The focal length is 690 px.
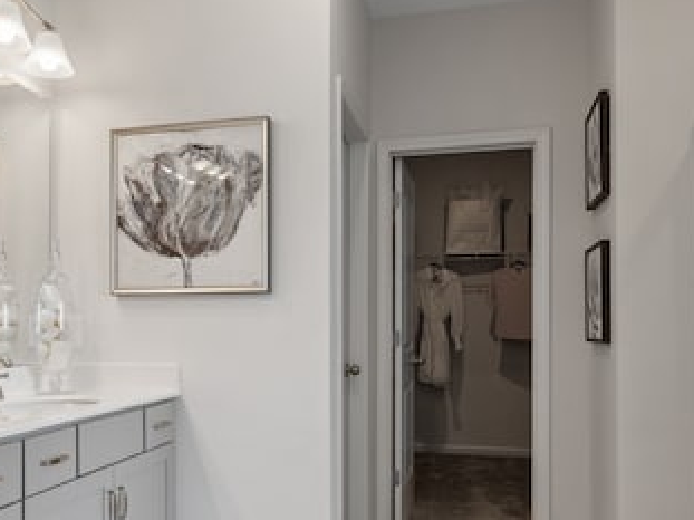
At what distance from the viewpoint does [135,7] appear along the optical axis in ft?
9.13

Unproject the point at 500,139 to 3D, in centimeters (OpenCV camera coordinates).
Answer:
(75, -59, 360)

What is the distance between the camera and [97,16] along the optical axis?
9.23 feet

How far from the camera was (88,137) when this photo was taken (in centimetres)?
275

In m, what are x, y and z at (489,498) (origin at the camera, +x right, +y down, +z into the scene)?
(0.92, 1.58, 4.52)

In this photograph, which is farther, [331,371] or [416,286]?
[416,286]

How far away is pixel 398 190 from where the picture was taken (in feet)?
12.4

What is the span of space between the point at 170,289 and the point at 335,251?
651 mm

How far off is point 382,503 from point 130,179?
6.72ft

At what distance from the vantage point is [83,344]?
8.69 feet

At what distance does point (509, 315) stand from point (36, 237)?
13.4 feet

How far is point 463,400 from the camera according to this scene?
6.04m

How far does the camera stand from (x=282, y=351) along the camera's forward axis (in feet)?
8.34

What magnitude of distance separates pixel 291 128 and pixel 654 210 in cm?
145

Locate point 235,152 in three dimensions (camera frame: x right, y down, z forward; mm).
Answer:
(-431, -400, 2617)

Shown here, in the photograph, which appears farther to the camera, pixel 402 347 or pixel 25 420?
pixel 402 347

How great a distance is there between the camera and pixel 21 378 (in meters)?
2.53

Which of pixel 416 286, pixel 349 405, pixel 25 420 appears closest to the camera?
pixel 25 420

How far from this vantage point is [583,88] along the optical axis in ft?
11.8

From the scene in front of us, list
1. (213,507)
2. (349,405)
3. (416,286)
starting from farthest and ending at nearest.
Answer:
(416,286)
(349,405)
(213,507)

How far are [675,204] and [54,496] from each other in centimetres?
246

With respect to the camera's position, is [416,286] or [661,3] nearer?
[661,3]

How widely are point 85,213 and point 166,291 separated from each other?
49 cm
